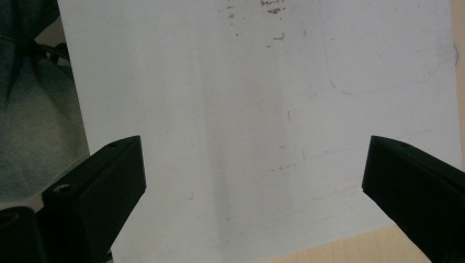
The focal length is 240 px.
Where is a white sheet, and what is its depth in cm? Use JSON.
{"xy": [247, 110], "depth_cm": 29.3}
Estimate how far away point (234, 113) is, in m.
0.290
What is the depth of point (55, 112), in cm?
34.3
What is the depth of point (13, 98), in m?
0.332
